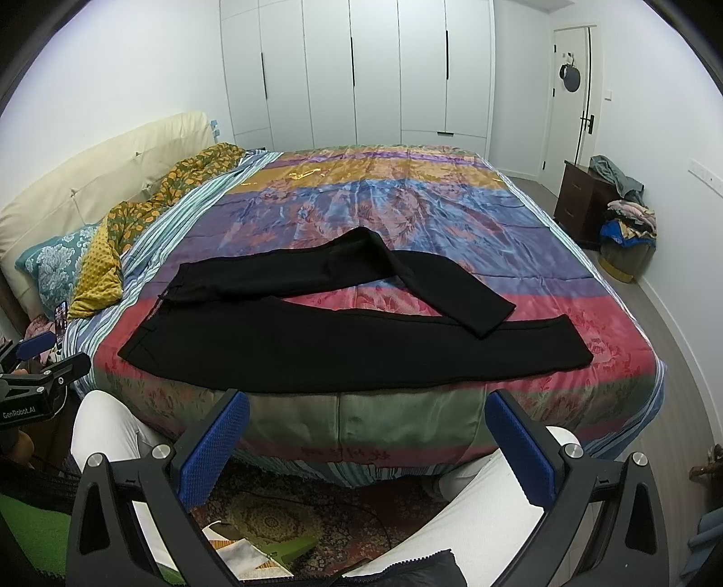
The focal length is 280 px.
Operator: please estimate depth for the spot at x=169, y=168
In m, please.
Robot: 1.098 m
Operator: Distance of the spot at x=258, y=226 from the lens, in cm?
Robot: 86.8 cm
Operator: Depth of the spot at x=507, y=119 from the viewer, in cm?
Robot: 197.9 cm
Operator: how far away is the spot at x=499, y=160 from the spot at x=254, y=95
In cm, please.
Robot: 240.0 cm
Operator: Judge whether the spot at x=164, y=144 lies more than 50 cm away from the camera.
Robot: yes
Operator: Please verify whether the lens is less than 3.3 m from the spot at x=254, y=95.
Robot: yes
